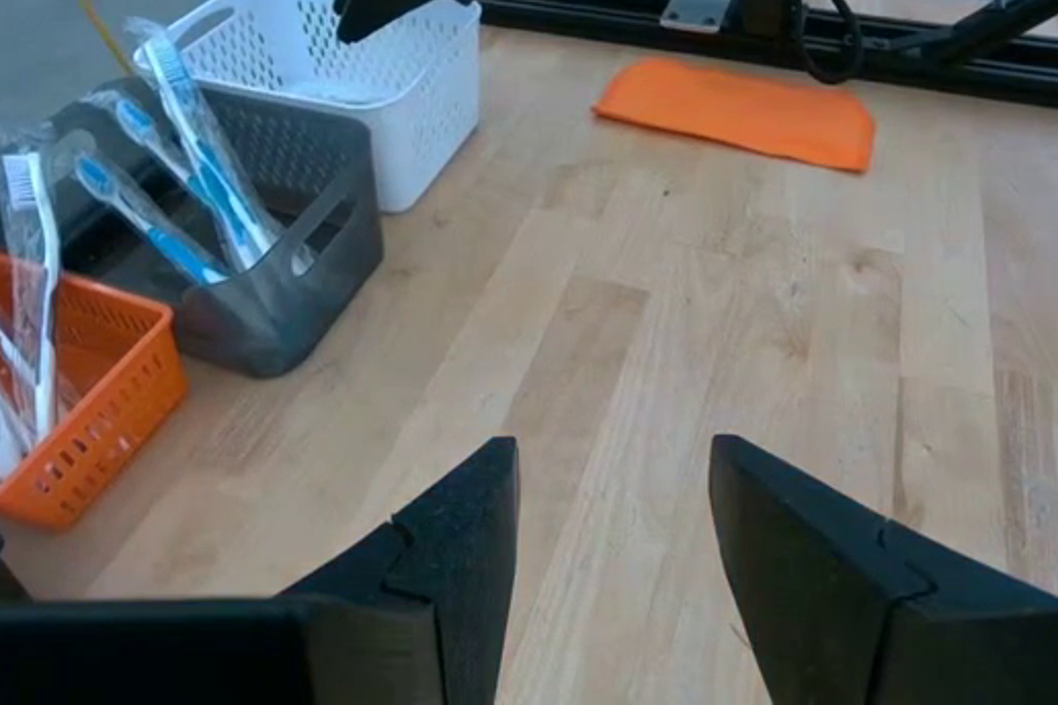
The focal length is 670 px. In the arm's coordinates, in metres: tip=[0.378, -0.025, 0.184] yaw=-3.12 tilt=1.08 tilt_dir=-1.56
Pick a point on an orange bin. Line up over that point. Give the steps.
Orange bin: pixel (85, 439)
Where the gripper would land: below the picture
Offset right in the picture ≈ -0.216 m
Offset up in the picture ≈ 0.106 m
Picture right, in the arm's axes = (cos(yaw), sin(yaw)) = (cos(-3.12), sin(-3.12)) = (-1.000, -0.022)
Picture up, in the arm's axes = (-sin(yaw), cos(yaw)) = (0.022, -1.000)
Move = offset right × picture right + offset up × picture up = -0.216 × (-1.000, -0.022) + 0.106 × (0.022, -1.000) = (0.218, -0.101) m
Goal = tip + move = (0.378, -0.025) + (0.218, -0.101) = (0.596, -0.126) m
Distance to move = √(0.218² + (-0.101)²) = 0.240 m
Lined up already (within 0.02 m)? 0.240 ≥ 0.02, so no
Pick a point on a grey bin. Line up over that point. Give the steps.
Grey bin: pixel (253, 322)
Where the gripper would land: below the picture
Offset right in the picture ≈ -0.154 m
Offset up in the picture ≈ 0.166 m
Picture right, in the arm's axes = (cos(yaw), sin(yaw)) = (cos(-3.12), sin(-3.12)) = (-1.000, -0.022)
Picture up, in the arm's axes = (-sin(yaw), cos(yaw)) = (0.022, -1.000)
Move = offset right × picture right + offset up × picture up = -0.154 × (-1.000, -0.022) + 0.166 × (0.022, -1.000) = (0.158, -0.163) m
Goal = tip + move = (0.378, -0.025) + (0.158, -0.163) = (0.536, -0.188) m
Distance to move = √(0.158² + (-0.163)²) = 0.227 m
Lined up already (within 0.02 m)? 0.227 ≥ 0.02, so no
